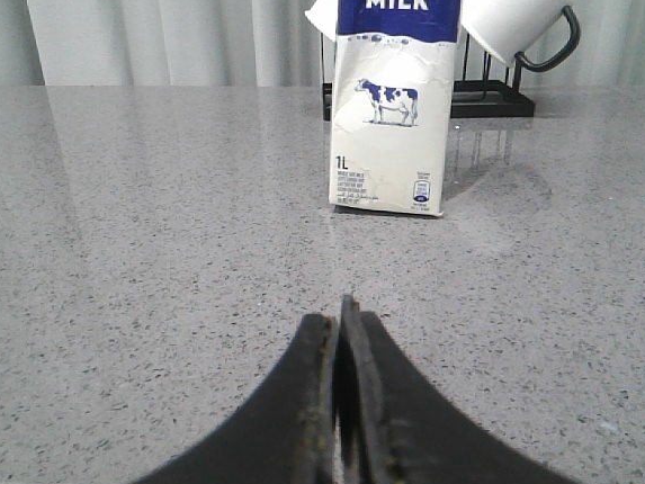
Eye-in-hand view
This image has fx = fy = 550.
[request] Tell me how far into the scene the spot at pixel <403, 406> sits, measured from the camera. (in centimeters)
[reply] Around 7.9 cm.
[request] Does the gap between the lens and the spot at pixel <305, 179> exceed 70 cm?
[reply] no
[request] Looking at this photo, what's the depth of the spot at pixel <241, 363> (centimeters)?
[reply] Depth: 24.0 cm.
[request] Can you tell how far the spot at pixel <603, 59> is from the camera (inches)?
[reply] 28.9 in from the camera.
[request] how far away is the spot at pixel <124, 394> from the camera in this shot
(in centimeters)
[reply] Estimated at 22.5 cm.
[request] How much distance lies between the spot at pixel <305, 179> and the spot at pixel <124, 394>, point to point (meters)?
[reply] About 0.244 m, straight-line.
